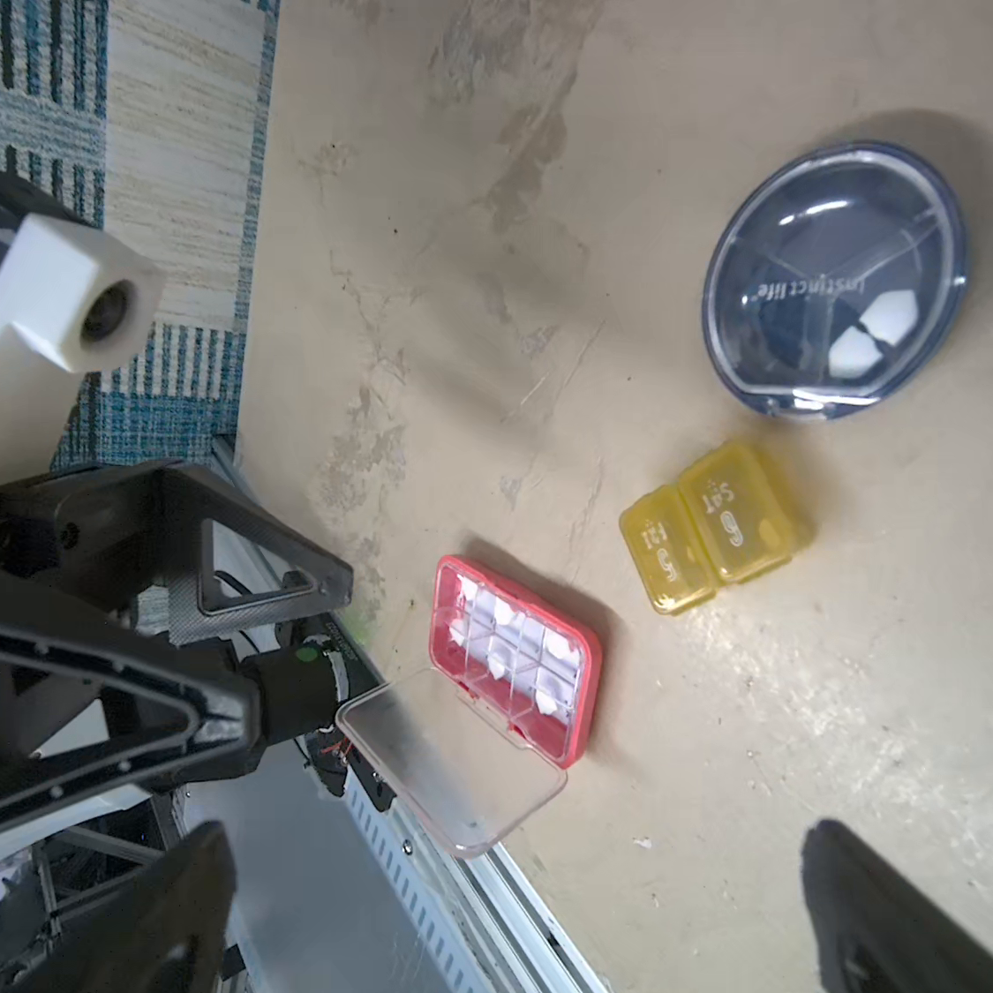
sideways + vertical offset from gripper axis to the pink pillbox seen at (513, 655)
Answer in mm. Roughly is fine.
5 millimetres to the left, 103 millimetres down

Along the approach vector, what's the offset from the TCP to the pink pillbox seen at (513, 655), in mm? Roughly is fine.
about 180 millimetres

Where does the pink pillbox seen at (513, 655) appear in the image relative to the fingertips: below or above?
above

